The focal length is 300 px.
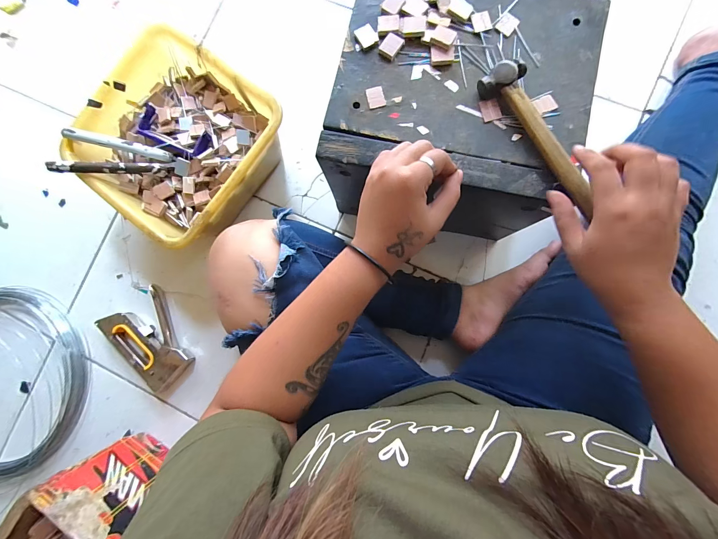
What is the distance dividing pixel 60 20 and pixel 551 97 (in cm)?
102.1

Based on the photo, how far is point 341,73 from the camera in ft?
1.13

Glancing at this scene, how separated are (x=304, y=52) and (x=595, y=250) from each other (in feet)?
1.91

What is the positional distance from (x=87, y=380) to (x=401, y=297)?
1.943 feet

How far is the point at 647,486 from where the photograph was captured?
155 mm

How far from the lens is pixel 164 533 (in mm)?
170

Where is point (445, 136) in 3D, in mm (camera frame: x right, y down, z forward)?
(94, -145, 329)

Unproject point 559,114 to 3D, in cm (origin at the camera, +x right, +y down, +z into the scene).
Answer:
(21.4, -16.5, 32.2)

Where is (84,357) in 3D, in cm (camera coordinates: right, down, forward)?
(-50.6, 16.3, 55.8)

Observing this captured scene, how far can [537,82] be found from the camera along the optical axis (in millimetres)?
331

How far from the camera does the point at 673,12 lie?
21.35 inches

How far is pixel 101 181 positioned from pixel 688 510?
0.68 m

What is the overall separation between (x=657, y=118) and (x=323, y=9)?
602mm

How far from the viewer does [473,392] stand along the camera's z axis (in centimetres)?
31.9

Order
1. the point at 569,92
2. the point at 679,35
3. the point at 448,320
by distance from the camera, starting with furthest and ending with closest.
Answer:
the point at 679,35
the point at 448,320
the point at 569,92

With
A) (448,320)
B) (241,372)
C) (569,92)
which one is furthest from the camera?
(448,320)

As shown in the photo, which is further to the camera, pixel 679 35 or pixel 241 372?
pixel 679 35

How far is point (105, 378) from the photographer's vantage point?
21.77 inches

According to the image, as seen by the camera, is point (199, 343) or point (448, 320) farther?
point (199, 343)

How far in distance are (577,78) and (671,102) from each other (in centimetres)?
28.9

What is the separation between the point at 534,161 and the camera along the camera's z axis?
320 mm

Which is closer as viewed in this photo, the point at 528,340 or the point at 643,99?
the point at 528,340

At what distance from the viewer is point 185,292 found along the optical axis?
0.55 metres
